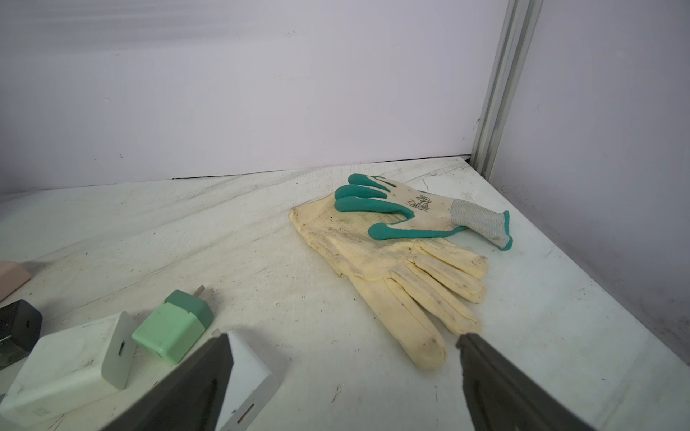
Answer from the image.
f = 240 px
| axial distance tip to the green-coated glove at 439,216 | 21.9 cm. |
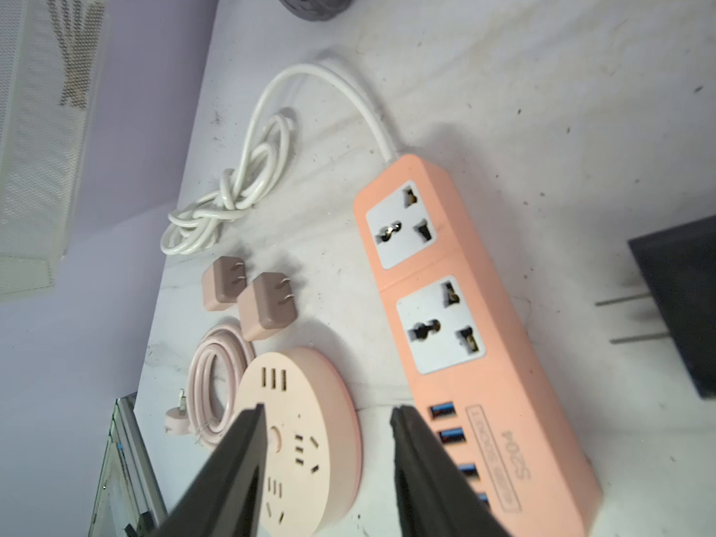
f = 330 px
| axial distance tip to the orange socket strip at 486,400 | 2.9 cm. |
